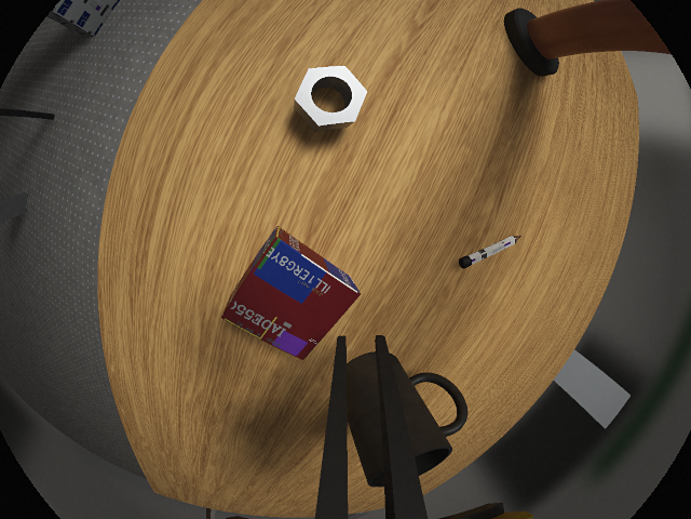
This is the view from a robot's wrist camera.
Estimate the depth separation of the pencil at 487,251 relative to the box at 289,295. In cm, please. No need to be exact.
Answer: ~6 centimeters
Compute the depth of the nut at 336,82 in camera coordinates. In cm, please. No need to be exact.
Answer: ~12 centimeters
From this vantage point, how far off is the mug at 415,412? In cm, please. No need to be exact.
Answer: ~15 centimeters
